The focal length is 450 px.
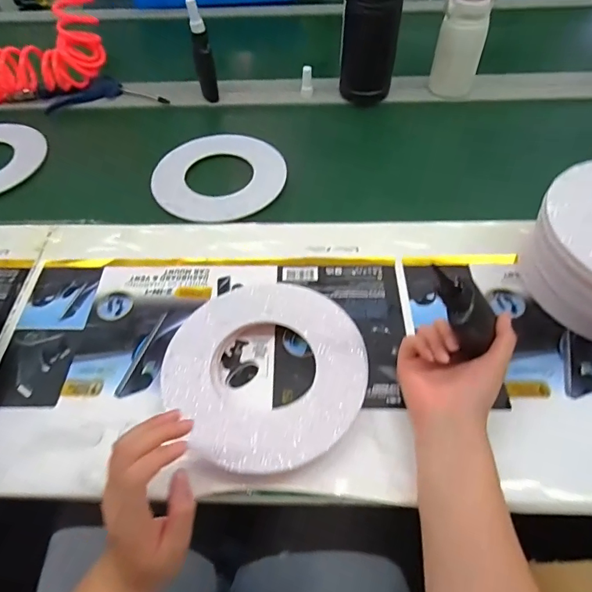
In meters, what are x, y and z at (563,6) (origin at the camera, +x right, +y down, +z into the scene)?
(0.758, -0.820, 1.271)

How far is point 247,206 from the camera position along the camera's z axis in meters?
0.614

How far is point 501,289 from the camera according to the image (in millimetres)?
525

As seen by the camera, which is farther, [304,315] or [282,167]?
[282,167]

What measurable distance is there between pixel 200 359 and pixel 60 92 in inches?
24.46

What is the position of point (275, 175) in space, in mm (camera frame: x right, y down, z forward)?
(-31, -177, 649)

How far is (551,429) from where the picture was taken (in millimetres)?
426

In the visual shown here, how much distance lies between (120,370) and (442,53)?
69.0 centimetres

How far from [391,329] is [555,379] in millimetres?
165

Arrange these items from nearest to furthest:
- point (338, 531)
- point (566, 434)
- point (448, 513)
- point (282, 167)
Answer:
point (448, 513), point (566, 434), point (338, 531), point (282, 167)

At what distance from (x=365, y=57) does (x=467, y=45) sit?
0.520 feet

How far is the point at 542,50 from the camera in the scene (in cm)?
137.7

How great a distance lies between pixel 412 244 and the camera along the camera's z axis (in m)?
0.567

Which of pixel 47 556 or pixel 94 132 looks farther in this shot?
pixel 94 132

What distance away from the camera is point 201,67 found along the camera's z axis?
2.392 ft

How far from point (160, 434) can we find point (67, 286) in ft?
0.962

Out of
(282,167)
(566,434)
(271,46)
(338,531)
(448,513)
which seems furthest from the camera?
(271,46)

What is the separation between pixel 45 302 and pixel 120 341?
0.384ft

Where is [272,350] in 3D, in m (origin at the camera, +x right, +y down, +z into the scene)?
(-0.025, 0.058, 0.481)

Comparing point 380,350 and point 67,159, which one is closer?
point 380,350

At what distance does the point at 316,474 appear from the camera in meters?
0.410

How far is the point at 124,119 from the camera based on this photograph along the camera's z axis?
730 mm

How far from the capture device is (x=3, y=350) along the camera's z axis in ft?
1.602
